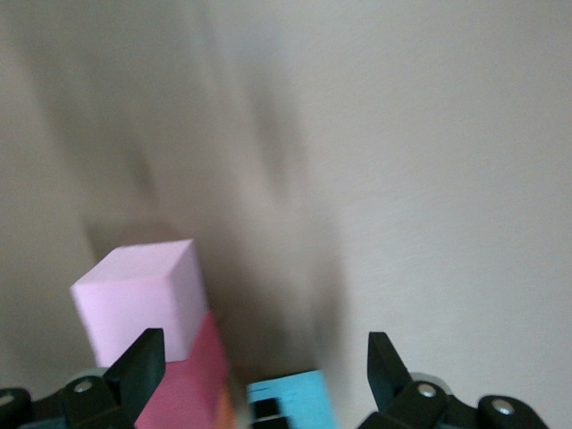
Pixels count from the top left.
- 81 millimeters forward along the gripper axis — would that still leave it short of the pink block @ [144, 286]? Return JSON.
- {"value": false}
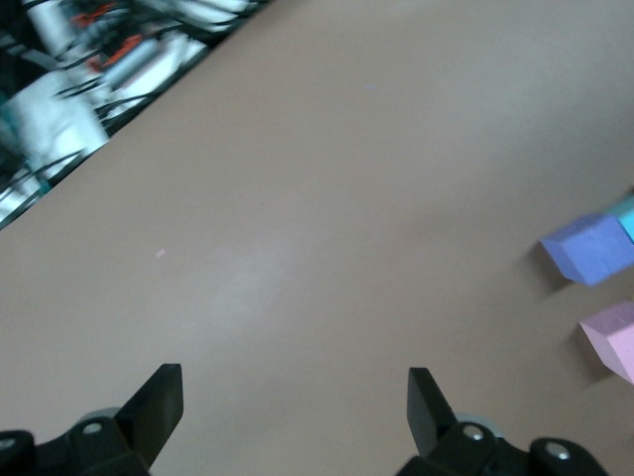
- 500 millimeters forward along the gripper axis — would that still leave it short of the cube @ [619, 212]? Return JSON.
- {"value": false}
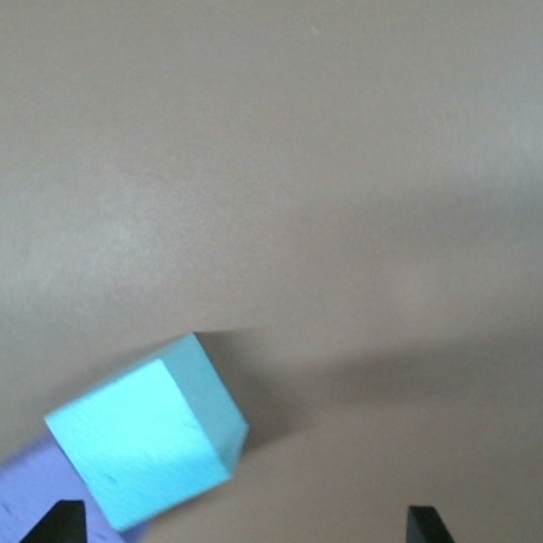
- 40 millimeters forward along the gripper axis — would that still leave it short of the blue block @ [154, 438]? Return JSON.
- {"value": true}
